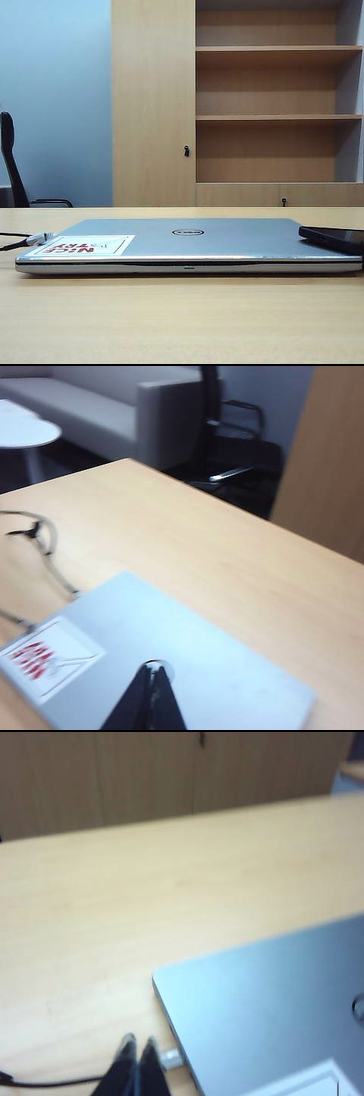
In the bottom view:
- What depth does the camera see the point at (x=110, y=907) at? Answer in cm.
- around 44.7 cm
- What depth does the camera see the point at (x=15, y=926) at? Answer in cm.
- around 41.4 cm
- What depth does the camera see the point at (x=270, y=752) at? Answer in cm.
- around 195.3 cm
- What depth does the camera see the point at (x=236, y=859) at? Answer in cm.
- around 56.4 cm
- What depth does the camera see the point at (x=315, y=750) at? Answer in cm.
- around 205.2 cm
